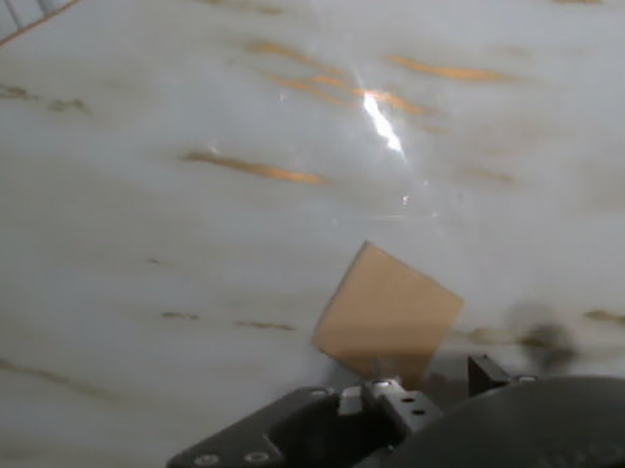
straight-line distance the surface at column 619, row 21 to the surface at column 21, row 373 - 42.4 centimeters
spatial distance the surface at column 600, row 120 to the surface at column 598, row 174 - 3.3 centimeters
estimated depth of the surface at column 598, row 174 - 34.7 centimeters
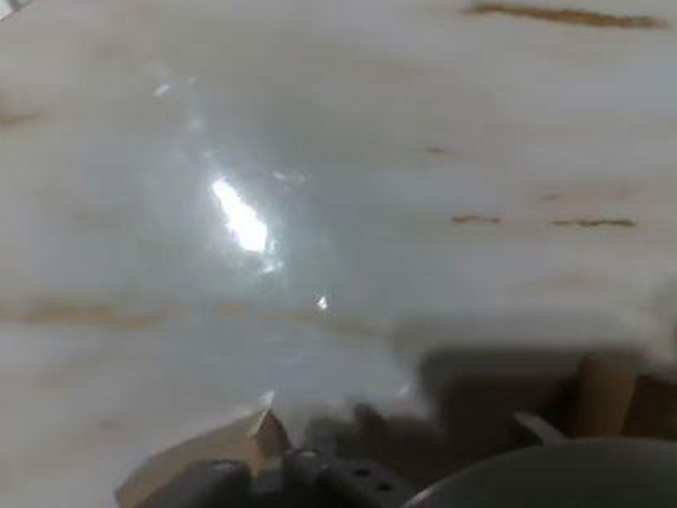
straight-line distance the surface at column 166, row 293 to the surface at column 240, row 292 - 3.5 centimeters
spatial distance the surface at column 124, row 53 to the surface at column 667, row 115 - 25.1 centimeters
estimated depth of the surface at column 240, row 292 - 34.3 centimeters
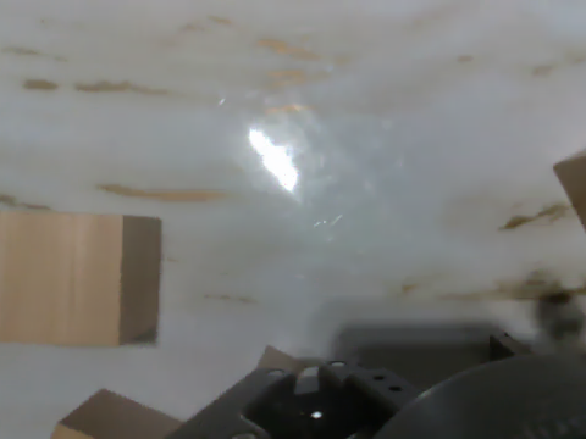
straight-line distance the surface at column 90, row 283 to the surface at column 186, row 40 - 14.8 centimeters
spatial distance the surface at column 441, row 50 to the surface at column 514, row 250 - 12.3 centimeters
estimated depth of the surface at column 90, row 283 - 26.0 centimeters
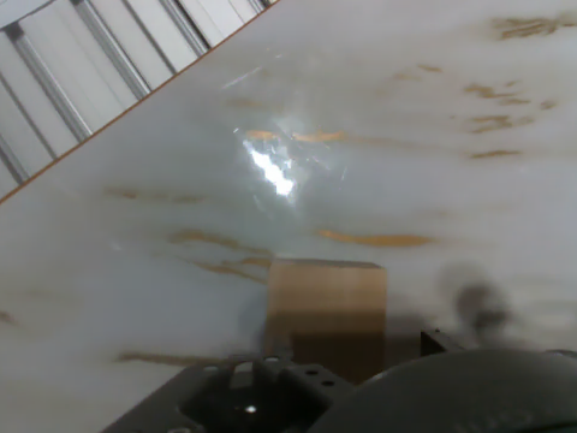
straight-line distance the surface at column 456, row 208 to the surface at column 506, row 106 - 6.8 centimeters
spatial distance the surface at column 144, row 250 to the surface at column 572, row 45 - 28.3 centimeters
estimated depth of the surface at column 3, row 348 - 32.2 centimeters
